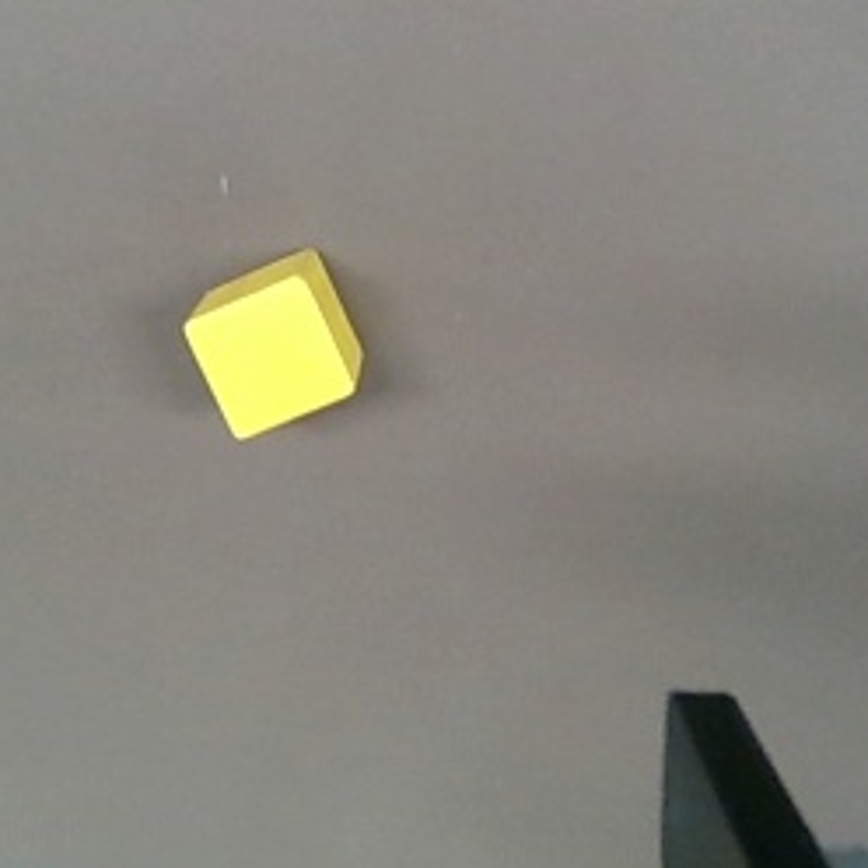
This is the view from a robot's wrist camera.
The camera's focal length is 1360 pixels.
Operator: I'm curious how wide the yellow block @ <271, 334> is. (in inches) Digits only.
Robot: 2.2
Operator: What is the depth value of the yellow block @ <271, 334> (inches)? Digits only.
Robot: 19.5
